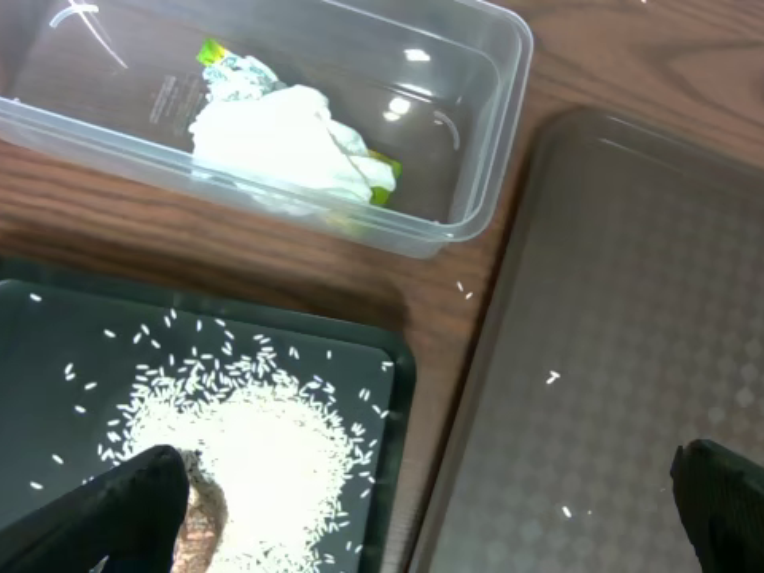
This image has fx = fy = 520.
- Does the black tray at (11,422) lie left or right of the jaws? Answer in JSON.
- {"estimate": "left"}
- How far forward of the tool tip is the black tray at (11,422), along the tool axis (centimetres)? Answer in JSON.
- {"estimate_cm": 16.0}
